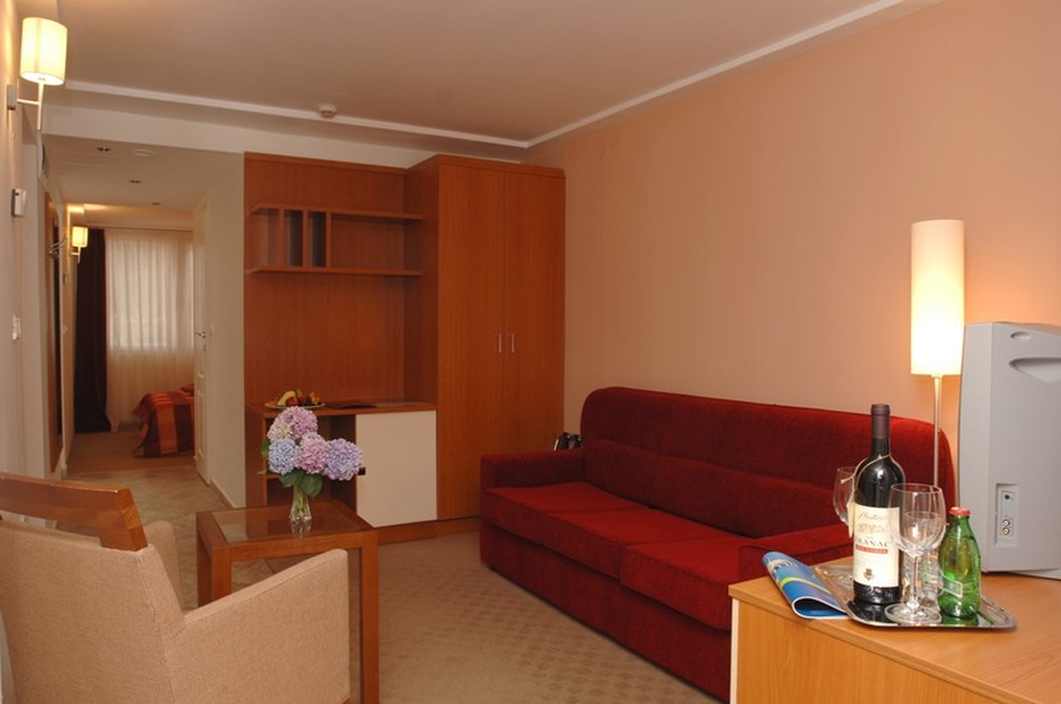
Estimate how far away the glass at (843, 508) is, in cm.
127.2
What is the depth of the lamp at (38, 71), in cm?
220.0
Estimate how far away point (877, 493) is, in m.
1.176
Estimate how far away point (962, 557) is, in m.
1.129
